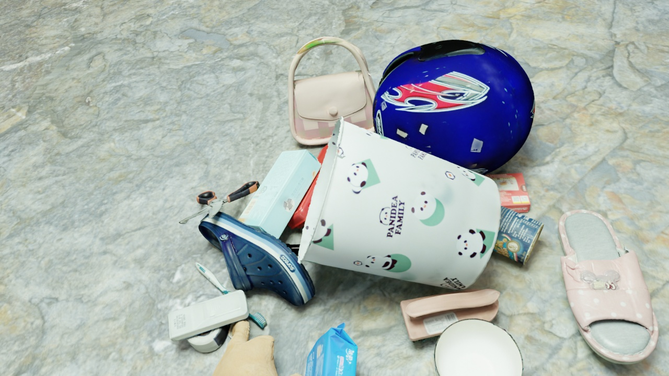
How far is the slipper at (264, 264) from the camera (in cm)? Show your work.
Opposite edges: (199, 230), (314, 287)
Physical size parallel to the image plane: about 21.6 cm
Apparent size = sqrt((314 - 199)^2 + (287 - 230)^2) = 128 px
Focal length: about 480 px
Depth = focal length * physical size / apparent size = 480 * 21.6 / 128 = 81.0 cm
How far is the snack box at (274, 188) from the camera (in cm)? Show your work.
Opposite edges: (305, 149), (258, 228)
Physical size parallel to the image plane: about 16.7 cm
Apparent size = sqrt((305 - 258)^2 + (228 - 149)^2) = 92 px
Depth = focal length * physical size / apparent size = 480 * 16.7 / 92 = 87.1 cm
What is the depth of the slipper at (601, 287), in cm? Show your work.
Opposite edges: (579, 210), (631, 363)
Physical size parallel to the image plane: about 24.4 cm
Apparent size = sqrt((631 - 579)^2 + (363 - 210)^2) = 162 px
Depth = focal length * physical size / apparent size = 480 * 24.4 / 162 = 72.3 cm
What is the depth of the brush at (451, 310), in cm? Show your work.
Opposite edges: (404, 320), (498, 303)
Physical size parallel to the image plane: about 14.5 cm
Apparent size = sqrt((498 - 404)^2 + (320 - 303)^2) = 96 px
Depth = focal length * physical size / apparent size = 480 * 14.5 / 96 = 72.5 cm
